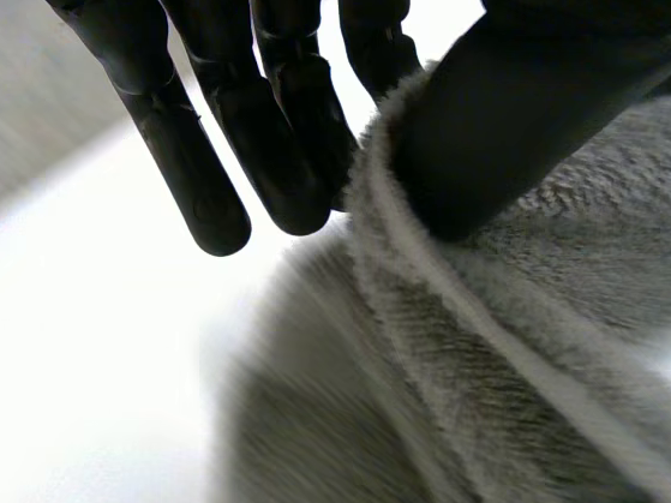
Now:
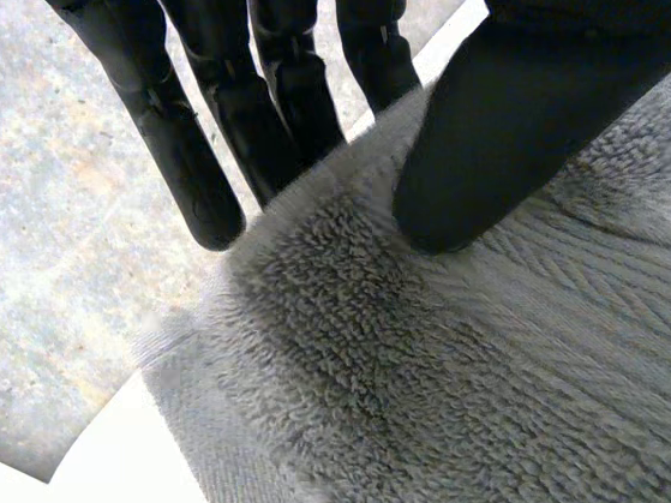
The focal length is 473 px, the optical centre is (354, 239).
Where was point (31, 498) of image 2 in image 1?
out of view
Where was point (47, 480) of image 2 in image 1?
out of view
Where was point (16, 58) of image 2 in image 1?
out of view
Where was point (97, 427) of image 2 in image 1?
out of view
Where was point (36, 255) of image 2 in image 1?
out of view
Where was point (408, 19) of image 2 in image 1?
hidden
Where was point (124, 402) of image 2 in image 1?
out of view
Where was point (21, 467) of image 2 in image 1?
out of view
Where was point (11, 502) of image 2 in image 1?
out of view
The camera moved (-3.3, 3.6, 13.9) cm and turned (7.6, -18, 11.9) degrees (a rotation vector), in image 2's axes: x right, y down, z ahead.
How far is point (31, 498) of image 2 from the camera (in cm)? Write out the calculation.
In image 1: out of view, so can't triangulate
Depth ~ 41.2 cm
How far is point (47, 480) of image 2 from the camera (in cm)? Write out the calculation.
In image 1: out of view, so can't triangulate
Depth ~ 44.1 cm
